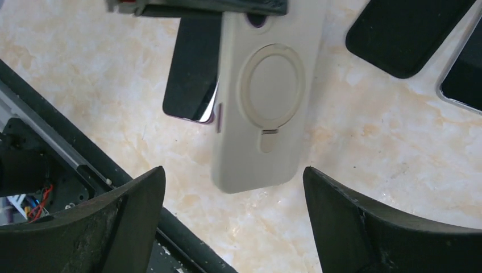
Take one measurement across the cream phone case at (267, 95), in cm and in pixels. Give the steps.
Actual size ≈ 11.7 cm
Edge pixels: (260, 187), (273, 17)
Apparent size = sqrt((273 - 260)^2 + (187 - 17)^2) = 170 px
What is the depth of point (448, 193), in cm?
22.1
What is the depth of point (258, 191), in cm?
27.2
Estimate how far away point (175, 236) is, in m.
0.30
